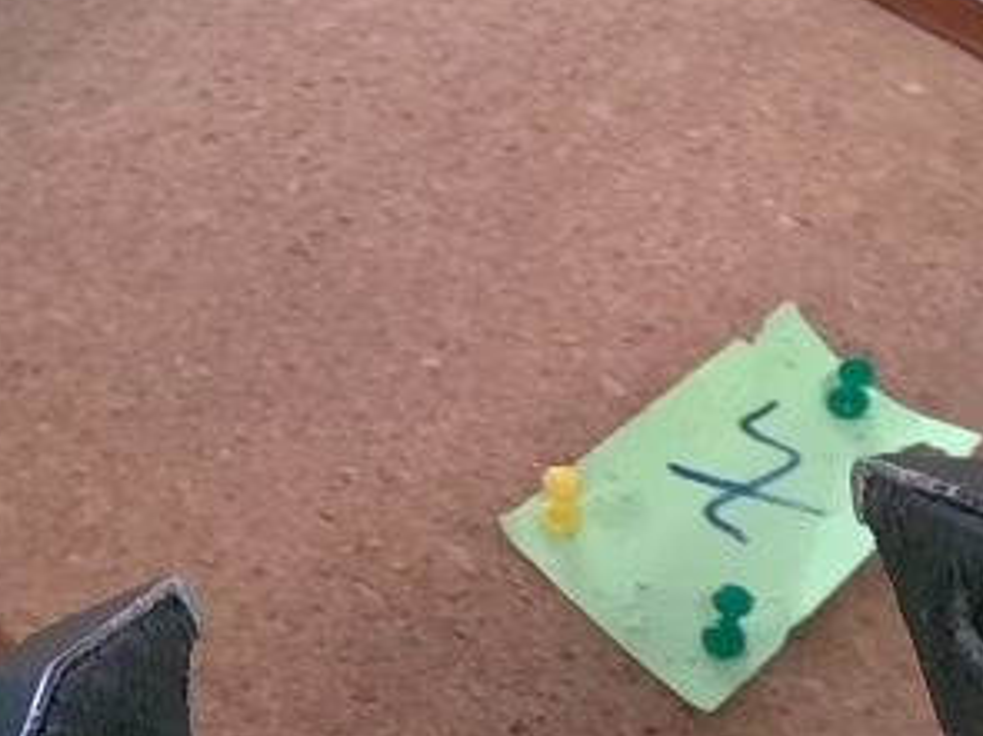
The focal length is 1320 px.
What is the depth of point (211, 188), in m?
0.30
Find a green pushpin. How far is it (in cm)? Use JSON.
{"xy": [851, 381], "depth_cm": 25.1}
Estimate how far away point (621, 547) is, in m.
0.24
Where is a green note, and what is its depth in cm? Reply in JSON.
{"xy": [718, 491], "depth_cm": 24.3}
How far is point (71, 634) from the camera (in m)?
0.09
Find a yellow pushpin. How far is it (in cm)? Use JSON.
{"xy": [564, 487], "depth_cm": 23.7}
